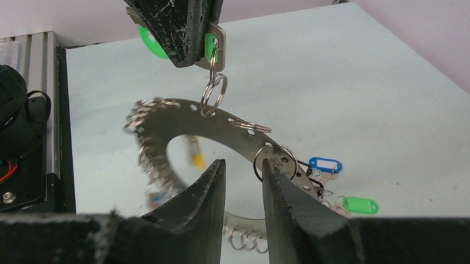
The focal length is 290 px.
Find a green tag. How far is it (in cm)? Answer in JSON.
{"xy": [356, 204], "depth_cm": 39.5}
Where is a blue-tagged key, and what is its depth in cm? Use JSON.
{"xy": [327, 165], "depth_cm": 43.3}
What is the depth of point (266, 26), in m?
0.670
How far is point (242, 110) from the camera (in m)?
0.498
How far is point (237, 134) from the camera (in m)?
0.154
